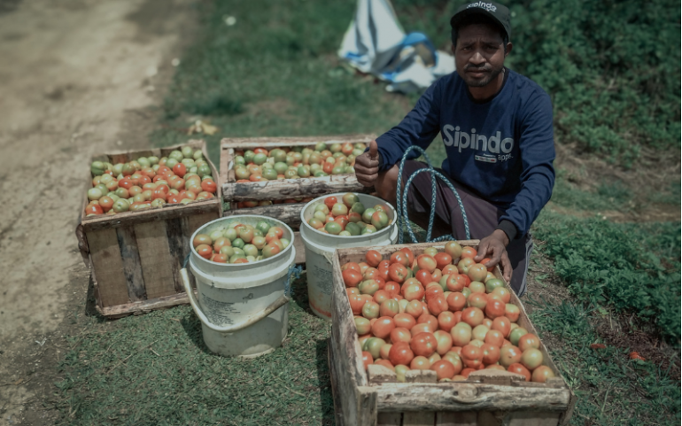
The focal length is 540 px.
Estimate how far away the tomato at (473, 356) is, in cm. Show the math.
Edges: (471, 344), (471, 368)
Real size ~ 11.7 cm
Size in pixels = 368 - 344 = 24 px
Distance = focal length * real size / size in pixels = 540 * 11.7 / 24 = 263.2 cm
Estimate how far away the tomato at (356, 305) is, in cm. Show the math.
Edges: (357, 293), (357, 314)
Real size ~ 11.6 cm
Size in pixels = 314 - 293 = 21 px
Distance = focal length * real size / size in pixels = 540 * 11.6 / 21 = 298.3 cm
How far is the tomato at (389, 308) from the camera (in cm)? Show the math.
Edges: (379, 308), (399, 308)
Real size ~ 11.1 cm
Size in pixels = 399 - 379 = 20 px
Distance = focal length * real size / size in pixels = 540 * 11.1 / 20 = 299.7 cm
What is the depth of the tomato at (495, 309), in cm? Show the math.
Edges: (484, 309), (505, 309)
Real size ~ 10.9 cm
Size in pixels = 505 - 484 = 21 px
Distance = focal length * real size / size in pixels = 540 * 10.9 / 21 = 280.3 cm
